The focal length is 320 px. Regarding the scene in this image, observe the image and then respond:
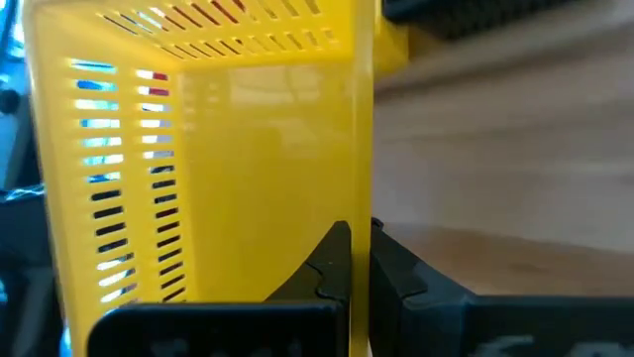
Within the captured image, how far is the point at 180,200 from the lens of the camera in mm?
185

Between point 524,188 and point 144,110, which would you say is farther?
point 524,188

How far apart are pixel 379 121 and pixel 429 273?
0.228 metres

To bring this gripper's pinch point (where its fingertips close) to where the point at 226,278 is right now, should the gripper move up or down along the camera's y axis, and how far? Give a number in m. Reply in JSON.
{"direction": "down", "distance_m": 0.039}

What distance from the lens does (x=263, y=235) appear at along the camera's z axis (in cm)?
18.1

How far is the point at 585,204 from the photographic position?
185 millimetres

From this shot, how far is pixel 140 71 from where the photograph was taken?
0.533 feet

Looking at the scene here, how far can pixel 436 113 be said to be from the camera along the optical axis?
252 millimetres

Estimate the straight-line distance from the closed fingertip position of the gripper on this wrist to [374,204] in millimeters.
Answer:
168

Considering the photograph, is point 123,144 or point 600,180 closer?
point 123,144

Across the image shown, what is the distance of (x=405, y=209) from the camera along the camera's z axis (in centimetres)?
25.5

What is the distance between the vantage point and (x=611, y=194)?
0.179 metres

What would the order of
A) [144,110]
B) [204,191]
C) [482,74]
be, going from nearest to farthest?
[144,110]
[204,191]
[482,74]

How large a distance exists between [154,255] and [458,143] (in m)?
0.213

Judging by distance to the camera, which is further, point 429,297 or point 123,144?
point 123,144

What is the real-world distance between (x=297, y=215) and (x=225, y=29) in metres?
0.098

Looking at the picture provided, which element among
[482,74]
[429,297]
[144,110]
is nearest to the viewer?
[429,297]

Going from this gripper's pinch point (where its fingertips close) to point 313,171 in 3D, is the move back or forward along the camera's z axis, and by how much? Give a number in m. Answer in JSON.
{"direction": "forward", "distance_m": 0.061}

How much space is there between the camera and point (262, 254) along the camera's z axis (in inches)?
7.15

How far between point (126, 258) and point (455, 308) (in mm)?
163

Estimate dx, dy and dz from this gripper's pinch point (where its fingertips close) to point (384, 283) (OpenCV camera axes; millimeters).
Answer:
(3, 4, -39)

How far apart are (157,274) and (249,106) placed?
4.07 inches

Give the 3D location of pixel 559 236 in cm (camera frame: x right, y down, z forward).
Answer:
(14.1, 3.4, 19.0)

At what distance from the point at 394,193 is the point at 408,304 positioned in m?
0.210

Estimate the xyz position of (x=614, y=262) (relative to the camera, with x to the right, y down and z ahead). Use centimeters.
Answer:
(15.8, 4.5, 17.3)

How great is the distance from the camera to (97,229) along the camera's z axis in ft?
0.476

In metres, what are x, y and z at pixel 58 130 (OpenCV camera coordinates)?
(-0.108, -0.020, 0.130)
